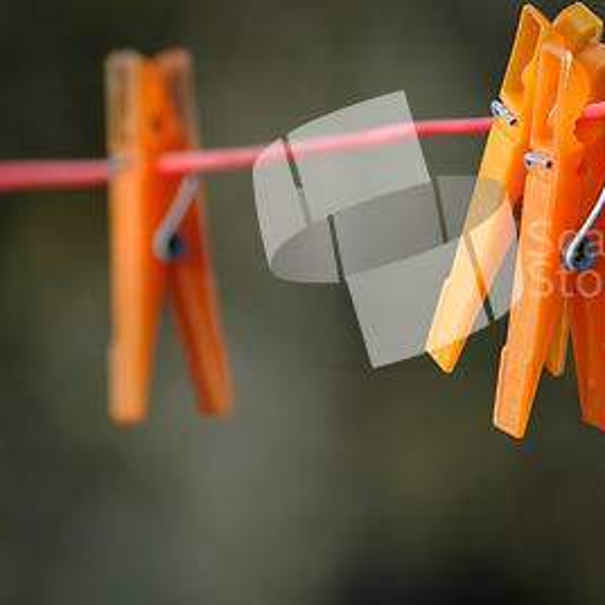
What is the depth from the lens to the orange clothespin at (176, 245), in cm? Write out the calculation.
Opposite edges: (134, 51), (139, 421)
Real span parallel to the image plane ≈ 7.2 cm
Apparent span = √((139 − 134)² + (421 − 51)²) = 370 px
Focal length ≈ 3420 px
Depth = focal length × real span ÷ apparent span = 3420 × 7.2 ÷ 370 = 66.6 cm
